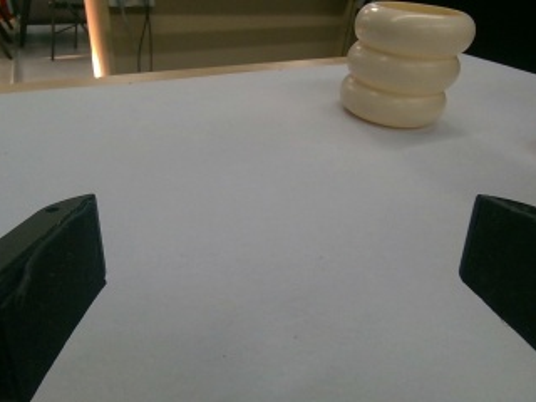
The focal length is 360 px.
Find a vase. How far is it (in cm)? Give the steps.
Pixel: (414, 36)
Edges: (348, 50), (457, 76)
Span in pixels = √((457 - 348)² + (76 - 50)²) = 112 px
Real span ≈ 10.2 cm
Distance from the camera = focal length · real span / span in pixels = 360 · 10.2 / 112 = 32.8 cm
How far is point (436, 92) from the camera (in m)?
0.33
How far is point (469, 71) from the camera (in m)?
0.54
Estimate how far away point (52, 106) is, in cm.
34.8
